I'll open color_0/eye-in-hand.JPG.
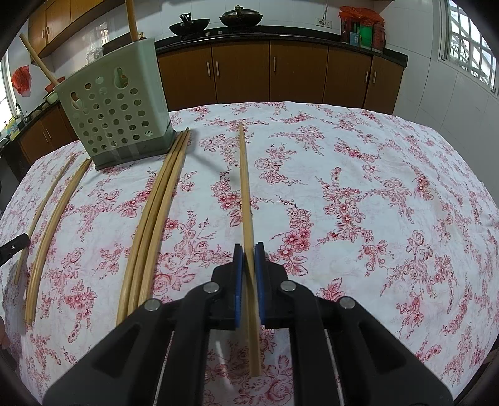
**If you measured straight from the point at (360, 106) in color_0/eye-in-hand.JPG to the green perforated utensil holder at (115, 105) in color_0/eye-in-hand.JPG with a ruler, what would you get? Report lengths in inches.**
66.1 inches.

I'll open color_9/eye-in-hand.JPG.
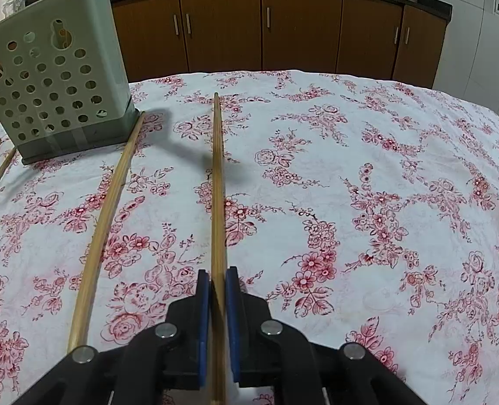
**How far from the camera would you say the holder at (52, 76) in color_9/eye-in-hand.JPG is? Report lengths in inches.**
5.9 inches.

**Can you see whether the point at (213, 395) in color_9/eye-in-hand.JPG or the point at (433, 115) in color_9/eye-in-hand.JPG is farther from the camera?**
The point at (433, 115) in color_9/eye-in-hand.JPG.

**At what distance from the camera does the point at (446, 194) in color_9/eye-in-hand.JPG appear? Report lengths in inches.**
7.1 inches.

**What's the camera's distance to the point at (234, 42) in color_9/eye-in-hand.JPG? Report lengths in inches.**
45.7 inches.

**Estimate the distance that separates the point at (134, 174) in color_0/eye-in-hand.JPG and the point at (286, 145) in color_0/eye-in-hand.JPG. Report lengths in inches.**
7.3 inches.

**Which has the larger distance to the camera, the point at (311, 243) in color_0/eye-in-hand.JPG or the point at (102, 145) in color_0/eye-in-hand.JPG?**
The point at (102, 145) in color_0/eye-in-hand.JPG.

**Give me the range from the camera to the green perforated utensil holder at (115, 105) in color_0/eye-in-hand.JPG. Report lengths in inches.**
6.1 inches.

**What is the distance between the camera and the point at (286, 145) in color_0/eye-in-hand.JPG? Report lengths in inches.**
8.7 inches.

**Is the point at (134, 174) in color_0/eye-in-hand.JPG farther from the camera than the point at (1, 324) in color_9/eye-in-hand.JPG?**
Yes.

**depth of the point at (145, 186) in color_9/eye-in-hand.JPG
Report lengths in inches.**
6.9 inches.

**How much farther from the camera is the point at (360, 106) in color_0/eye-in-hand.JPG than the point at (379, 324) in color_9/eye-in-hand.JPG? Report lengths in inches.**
44.4 inches.

